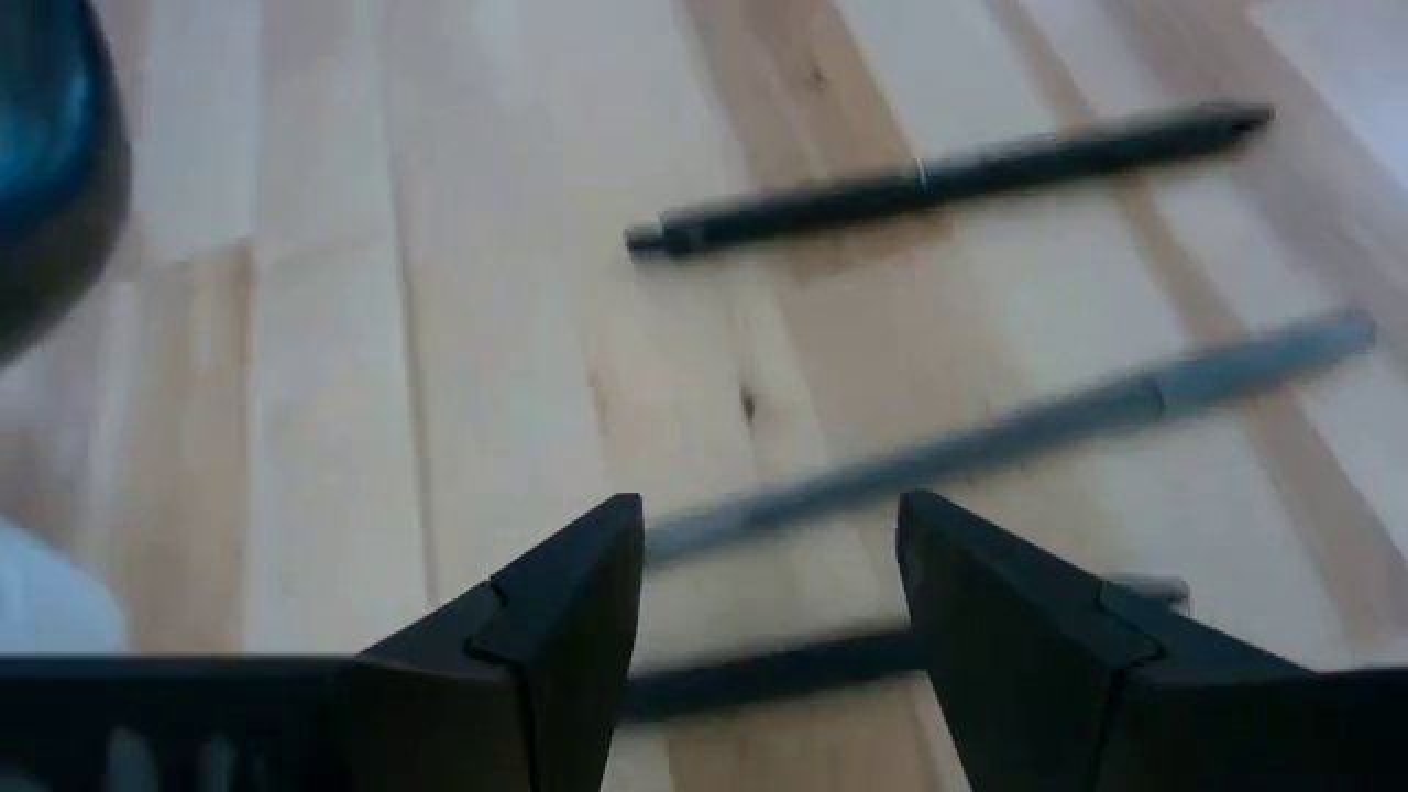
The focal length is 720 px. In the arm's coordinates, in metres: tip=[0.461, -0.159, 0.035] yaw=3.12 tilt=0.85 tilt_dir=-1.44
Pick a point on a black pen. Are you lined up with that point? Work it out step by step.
Black pen: at (1200, 130)
Going straight down, the gripper lands at: (791, 581)
Gap right in the picture ≈ 0.097 m
Gap up in the picture ≈ 0.093 m
Picture right, in the arm's axes = (cos(yaw), sin(yaw)) = (cos(3.12), sin(3.12)) = (-1.000, 0.022)
Picture up, in the arm's axes = (-sin(yaw), cos(yaw)) = (-0.022, -1.000)
Move = gap right × picture right + gap up × picture up = 0.097 × (-1.000, 0.022) + 0.093 × (-0.022, -1.000) = (-0.099, -0.091) m
Goal = tip + move = (0.461, -0.159) + (-0.099, -0.091) = (0.362, -0.250) m
Distance to move = √((-0.099)² + (-0.091)²) = 0.134 m
Lined up (within 0.02 m)? 0.134 ≥ 0.02, so no
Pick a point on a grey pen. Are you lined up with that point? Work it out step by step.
Grey pen: at (1184, 386)
Going straight down, the gripper lands at: (791, 581)
Gap right in the picture ≈ 0.079 m
Gap up in the picture ≈ 0.034 m
Picture right, in the arm's axes = (cos(yaw), sin(yaw)) = (cos(3.12), sin(3.12)) = (-1.000, 0.022)
Picture up, in the arm's axes = (-sin(yaw), cos(yaw)) = (-0.022, -1.000)
Move = gap right × picture right + gap up × picture up = 0.079 × (-1.000, 0.022) + 0.034 × (-0.022, -1.000) = (-0.080, -0.032) m
Goal = tip + move = (0.461, -0.159) + (-0.080, -0.032) = (0.381, -0.191) m
Distance to move = √((-0.080)² + (-0.032)²) = 0.086 m
Lined up (within 0.02 m)? 0.086 ≥ 0.02, so no
